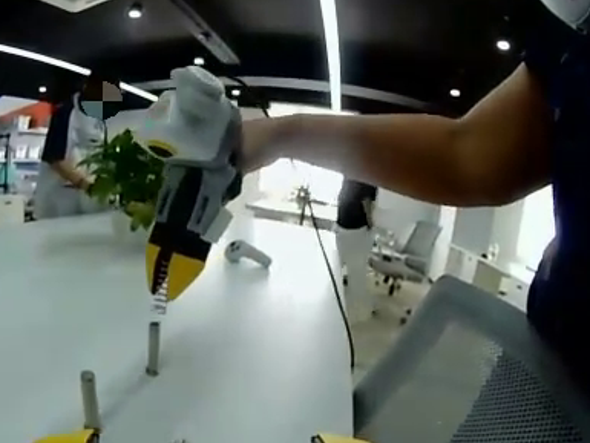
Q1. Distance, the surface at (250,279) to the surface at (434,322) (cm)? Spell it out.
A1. Forty-seven centimetres

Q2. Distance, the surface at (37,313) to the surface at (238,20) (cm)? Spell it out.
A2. Four hundred thirty centimetres

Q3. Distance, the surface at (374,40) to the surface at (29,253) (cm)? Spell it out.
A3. Four hundred sixteen centimetres

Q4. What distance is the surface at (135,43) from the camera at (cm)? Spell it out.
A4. Three hundred ninety-one centimetres

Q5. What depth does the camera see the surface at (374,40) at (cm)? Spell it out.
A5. Three hundred fifty-six centimetres

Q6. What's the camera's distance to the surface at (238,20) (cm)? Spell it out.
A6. Three hundred sixty-three centimetres

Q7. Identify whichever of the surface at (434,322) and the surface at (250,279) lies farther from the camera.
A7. The surface at (250,279)

